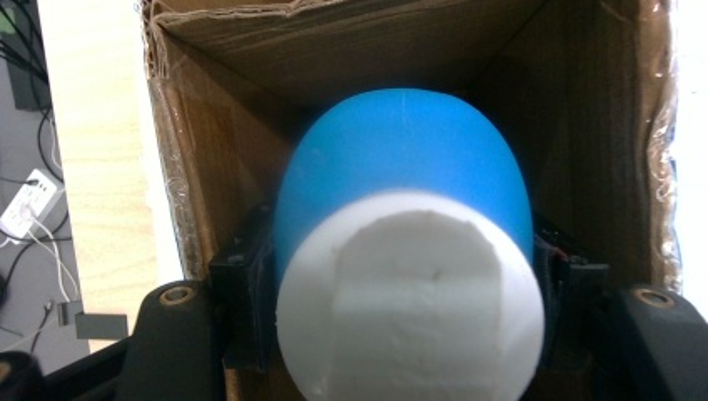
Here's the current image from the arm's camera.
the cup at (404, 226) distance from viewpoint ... 5.9 centimetres
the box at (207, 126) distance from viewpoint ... 9.1 centimetres
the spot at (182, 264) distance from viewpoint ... 7.1 centimetres
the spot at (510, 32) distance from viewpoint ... 10.1 centimetres
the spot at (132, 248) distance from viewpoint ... 28.4 centimetres
